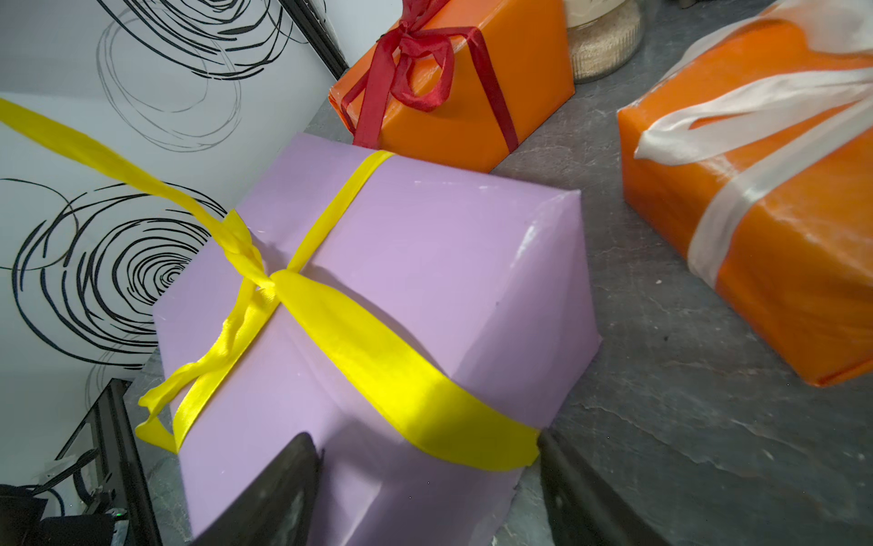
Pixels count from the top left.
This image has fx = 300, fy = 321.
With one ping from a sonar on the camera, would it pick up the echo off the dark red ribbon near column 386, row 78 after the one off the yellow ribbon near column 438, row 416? Yes
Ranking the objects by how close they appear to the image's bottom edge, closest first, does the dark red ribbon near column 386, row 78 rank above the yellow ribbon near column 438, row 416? No
